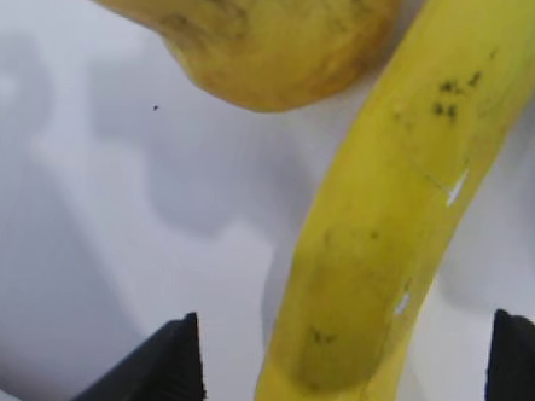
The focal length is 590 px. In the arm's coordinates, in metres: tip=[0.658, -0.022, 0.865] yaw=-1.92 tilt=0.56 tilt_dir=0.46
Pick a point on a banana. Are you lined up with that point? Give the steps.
Banana: pixel (405, 242)
Where the gripper would land: (370, 339)
Error right in the picture: about 0.008 m
Error up in the picture: about 0.023 m
Picture right, in the arm's axes = (cos(yaw), sin(yaw)) = (cos(-1.92), sin(-1.92)) = (-0.342, -0.940)
Picture up, in the arm's axes = (-sin(yaw), cos(yaw)) = (0.940, -0.342)
Move = error right * picture right + error up * picture up = 0.008 * (-0.342, -0.940) + 0.023 * (0.940, -0.342) = (0.019, -0.015) m
New position = tip + move = (0.658, -0.022) + (0.019, -0.015) = (0.677, -0.037) m
Length of the move = sqrt(0.019^2 + (-0.015)^2) = 0.024 m
Lined up (within 0.02 m)? 0.024 >= 0.02, so no
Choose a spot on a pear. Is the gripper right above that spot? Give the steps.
Pear: pixel (249, 24)
Where the gripper would land: (370, 339)
Error right in the picture: about -0.024 m
Error up in the picture: about 0.071 m
Picture right, in the arm's axes = (cos(yaw), sin(yaw)) = (cos(-1.92), sin(-1.92)) = (-0.342, -0.940)
Picture up, in the arm's axes = (-sin(yaw), cos(yaw)) = (0.940, -0.342)
Move = error right * picture right + error up * picture up = -0.024 * (-0.342, -0.940) + 0.071 * (0.940, -0.342) = (0.075, -0.002) m
New position = tip + move = (0.658, -0.022) + (0.075, -0.002) = (0.733, -0.024) m
Length of the move = sqrt(0.075^2 + (-0.002)^2) = 0.075 m
Lined up (within 0.02 m)? 0.075 >= 0.02, so no
